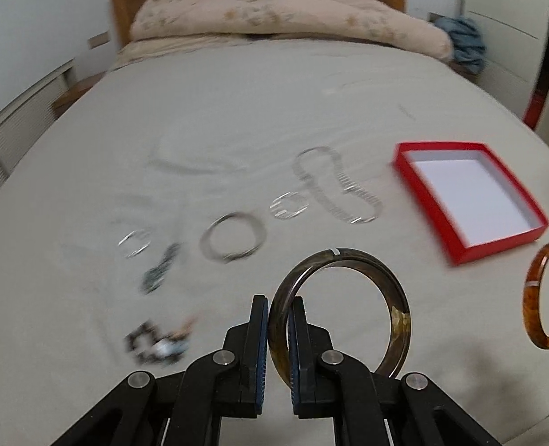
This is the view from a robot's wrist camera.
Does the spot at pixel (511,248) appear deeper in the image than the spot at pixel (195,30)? no
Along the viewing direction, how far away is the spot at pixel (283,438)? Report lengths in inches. Approximately 6.8 inches.
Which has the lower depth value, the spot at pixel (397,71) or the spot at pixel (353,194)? Closer: the spot at pixel (353,194)
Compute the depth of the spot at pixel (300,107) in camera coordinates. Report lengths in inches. It's about 21.7 inches away.
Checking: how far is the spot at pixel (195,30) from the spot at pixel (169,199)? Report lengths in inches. Estimated: 44.3 inches.
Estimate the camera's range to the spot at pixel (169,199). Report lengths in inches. It's 14.7 inches away.
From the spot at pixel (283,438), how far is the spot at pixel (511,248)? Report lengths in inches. 14.8 inches or so.
